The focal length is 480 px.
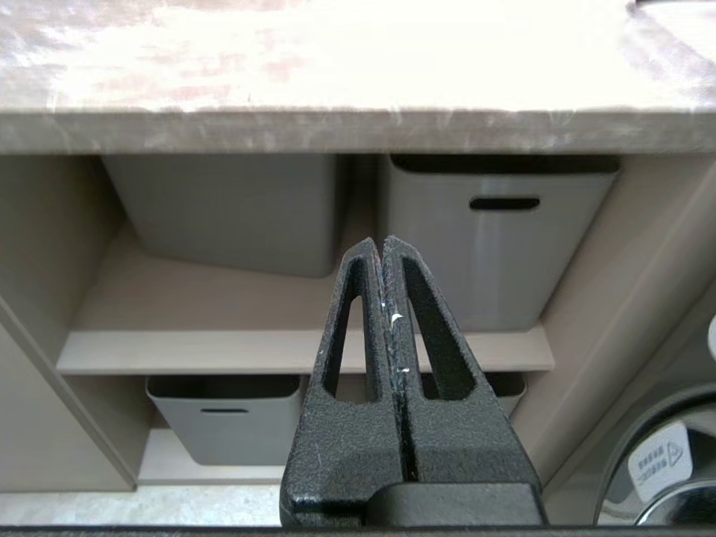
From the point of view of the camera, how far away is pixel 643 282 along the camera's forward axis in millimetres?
523

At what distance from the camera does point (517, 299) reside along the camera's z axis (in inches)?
26.83

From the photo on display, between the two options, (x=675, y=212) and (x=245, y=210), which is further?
(x=245, y=210)

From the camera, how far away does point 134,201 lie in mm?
716

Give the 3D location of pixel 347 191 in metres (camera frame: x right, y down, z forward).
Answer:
(-0.019, -0.137, 0.865)

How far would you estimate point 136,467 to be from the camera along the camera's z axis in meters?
0.941

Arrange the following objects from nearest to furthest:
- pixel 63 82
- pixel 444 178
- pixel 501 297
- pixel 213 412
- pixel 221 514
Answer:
1. pixel 63 82
2. pixel 444 178
3. pixel 501 297
4. pixel 213 412
5. pixel 221 514

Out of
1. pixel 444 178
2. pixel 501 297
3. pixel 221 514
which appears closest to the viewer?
pixel 444 178

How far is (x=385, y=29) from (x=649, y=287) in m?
0.381

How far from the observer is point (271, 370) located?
2.262 ft

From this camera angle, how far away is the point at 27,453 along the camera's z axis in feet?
2.678

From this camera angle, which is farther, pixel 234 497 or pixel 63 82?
pixel 234 497

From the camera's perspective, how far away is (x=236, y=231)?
2.424ft

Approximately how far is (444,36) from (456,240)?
227 mm

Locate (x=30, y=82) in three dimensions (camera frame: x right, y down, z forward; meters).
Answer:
(-0.259, -0.147, 0.371)

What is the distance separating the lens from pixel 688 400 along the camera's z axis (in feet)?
1.486

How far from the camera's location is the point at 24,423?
74.3 centimetres

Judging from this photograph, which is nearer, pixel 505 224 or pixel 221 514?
pixel 505 224

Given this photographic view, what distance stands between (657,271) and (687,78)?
191 mm

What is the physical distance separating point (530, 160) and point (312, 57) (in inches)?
10.34

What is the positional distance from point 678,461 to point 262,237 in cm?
57.5

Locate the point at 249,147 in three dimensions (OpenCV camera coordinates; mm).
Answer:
(-84, -93, 372)

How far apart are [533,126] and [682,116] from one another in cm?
11.4
